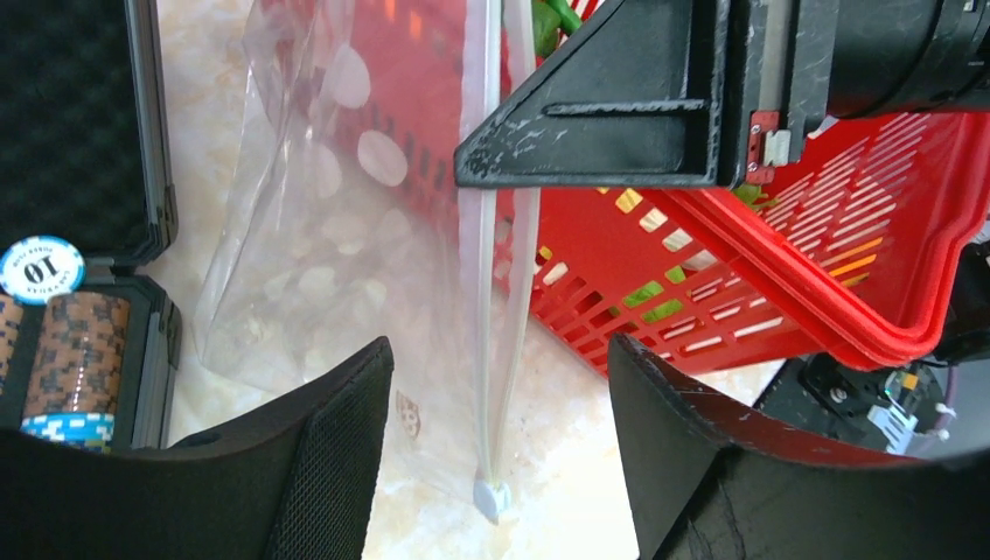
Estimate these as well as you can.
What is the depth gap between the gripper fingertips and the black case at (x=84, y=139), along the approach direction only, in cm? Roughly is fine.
Ignoring sideways offset, the black case at (x=84, y=139) is ahead of the fingertips along the gripper's axis by 18 cm.
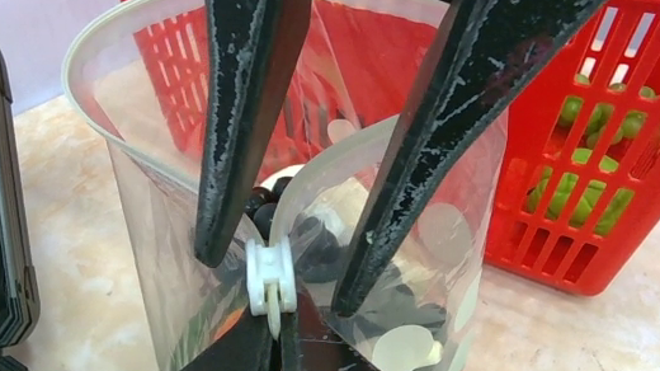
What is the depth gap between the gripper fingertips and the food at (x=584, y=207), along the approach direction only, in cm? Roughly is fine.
Ignoring sideways offset, the food at (x=584, y=207) is ahead of the fingertips along the gripper's axis by 14 cm.
